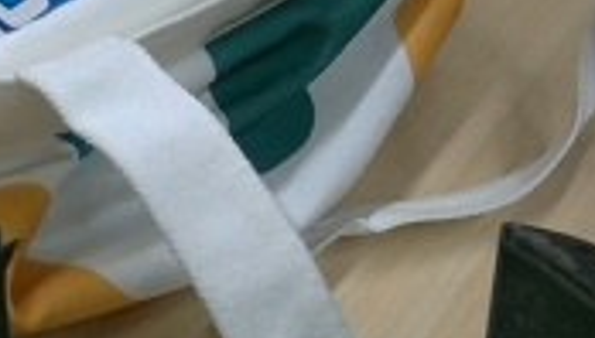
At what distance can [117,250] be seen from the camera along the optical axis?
17.4cm

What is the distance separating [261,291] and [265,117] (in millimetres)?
98

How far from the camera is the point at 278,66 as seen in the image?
0.218m

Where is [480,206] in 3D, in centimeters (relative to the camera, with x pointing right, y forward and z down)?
(6.6, 28.4, 1.4)

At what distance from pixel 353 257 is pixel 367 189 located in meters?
0.035

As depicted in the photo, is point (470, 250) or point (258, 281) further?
point (470, 250)

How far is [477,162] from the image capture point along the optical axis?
314mm

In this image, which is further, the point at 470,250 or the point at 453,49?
the point at 453,49

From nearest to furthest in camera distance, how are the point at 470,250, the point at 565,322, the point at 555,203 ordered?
the point at 565,322
the point at 470,250
the point at 555,203

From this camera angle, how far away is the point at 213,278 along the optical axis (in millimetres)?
127

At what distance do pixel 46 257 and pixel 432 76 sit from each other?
22.8 cm

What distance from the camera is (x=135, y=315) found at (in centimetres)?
22.7

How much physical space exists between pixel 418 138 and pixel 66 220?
0.180 meters

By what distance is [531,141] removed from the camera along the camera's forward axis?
33.1 centimetres

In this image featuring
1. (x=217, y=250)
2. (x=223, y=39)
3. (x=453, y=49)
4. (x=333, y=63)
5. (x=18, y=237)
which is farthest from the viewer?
(x=453, y=49)

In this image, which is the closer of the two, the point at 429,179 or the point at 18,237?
the point at 18,237

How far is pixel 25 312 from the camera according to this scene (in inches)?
5.89

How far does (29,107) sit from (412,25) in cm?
15.6

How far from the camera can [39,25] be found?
15.7cm

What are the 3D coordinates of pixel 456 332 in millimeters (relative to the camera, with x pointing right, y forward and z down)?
(51, 251, 54)

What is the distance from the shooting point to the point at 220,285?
0.417ft

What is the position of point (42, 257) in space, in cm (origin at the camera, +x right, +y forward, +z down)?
(-5.9, 16.4, 2.0)

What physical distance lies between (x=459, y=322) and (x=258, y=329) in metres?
0.140
